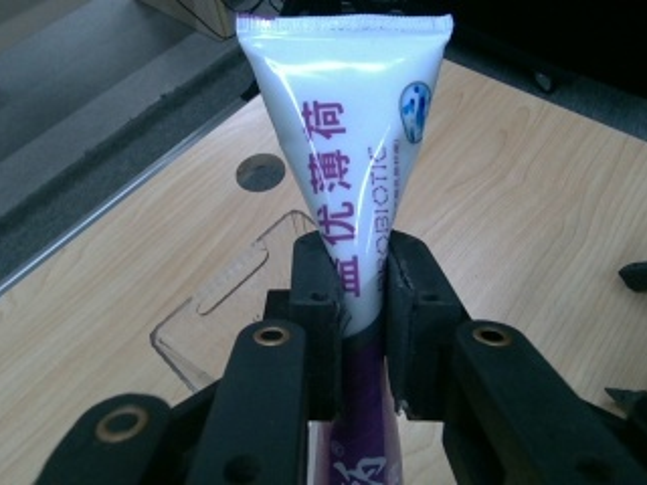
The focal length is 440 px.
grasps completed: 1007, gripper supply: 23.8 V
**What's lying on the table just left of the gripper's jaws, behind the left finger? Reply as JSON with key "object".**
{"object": "clear plastic tray"}

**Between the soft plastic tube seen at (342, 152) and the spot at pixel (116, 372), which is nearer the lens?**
The soft plastic tube seen at (342, 152).

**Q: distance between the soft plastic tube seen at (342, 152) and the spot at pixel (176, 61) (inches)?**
65.8 inches.

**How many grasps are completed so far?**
1007 grasps

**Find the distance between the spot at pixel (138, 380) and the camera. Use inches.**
12.9 inches.

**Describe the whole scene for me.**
A black two-fingered gripper is holding a white and purple tube with purple Chinese lettering upright over a light wood-grain table. A clear plastic tray lies on the table behind it, near a round hole in the tabletop. Grey flooring shows beyond the table's edge.

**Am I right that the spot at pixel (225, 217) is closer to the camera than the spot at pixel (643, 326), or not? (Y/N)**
N.

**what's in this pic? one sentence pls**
A black gripper pinching a white and purple tube above a light wooden table.

